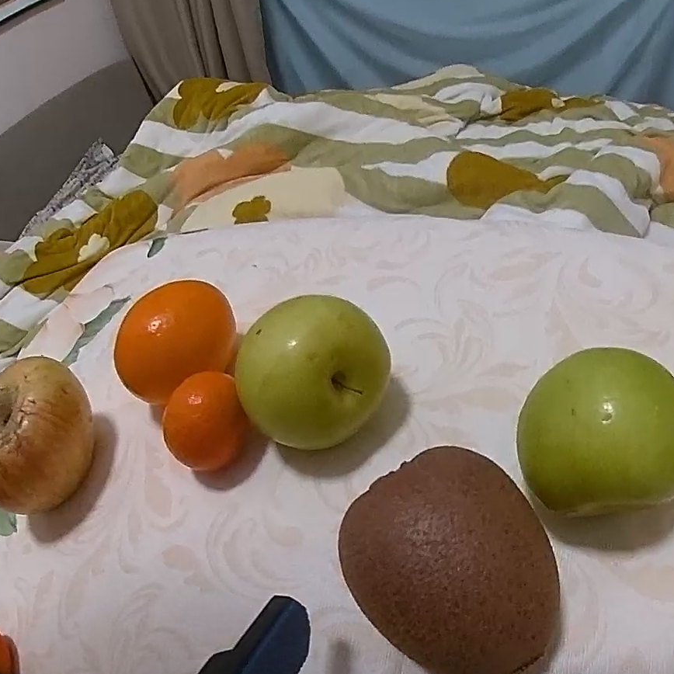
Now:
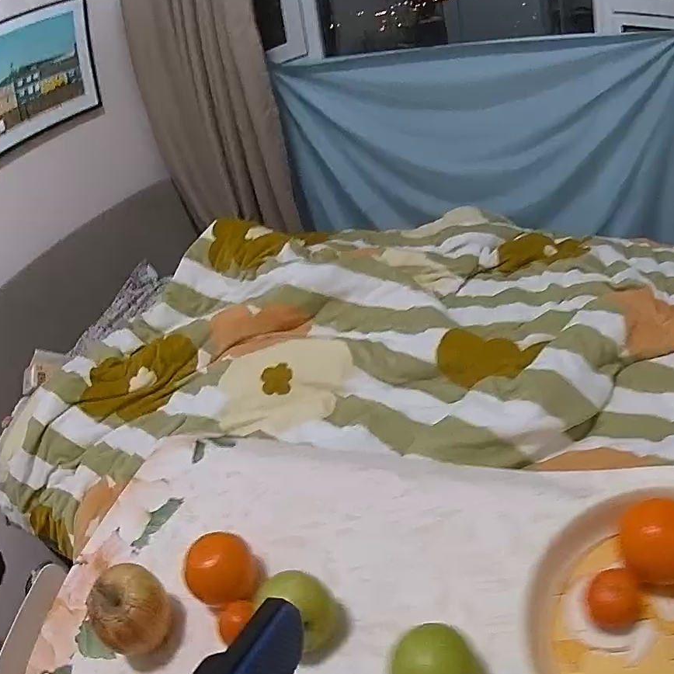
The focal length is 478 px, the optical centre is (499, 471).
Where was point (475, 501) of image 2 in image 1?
[579, 245]
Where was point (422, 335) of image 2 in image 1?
[425, 162]
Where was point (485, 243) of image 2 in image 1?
[486, 92]
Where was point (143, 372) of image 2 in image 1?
[94, 239]
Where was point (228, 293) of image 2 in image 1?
[194, 149]
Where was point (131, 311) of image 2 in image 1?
[84, 187]
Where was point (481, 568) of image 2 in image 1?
[614, 316]
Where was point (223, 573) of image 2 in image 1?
[179, 334]
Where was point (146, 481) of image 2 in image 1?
[83, 294]
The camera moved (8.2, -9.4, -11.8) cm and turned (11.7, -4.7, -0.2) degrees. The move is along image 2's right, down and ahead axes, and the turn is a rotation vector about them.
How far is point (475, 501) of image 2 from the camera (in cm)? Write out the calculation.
In image 1: (579, 245)
Lens distortion: too large to triangulate
Depth by eye: about 36.6 cm
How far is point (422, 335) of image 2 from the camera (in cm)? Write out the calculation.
In image 1: (425, 162)
Lens distortion: too large to triangulate
Depth by eye: about 80.0 cm
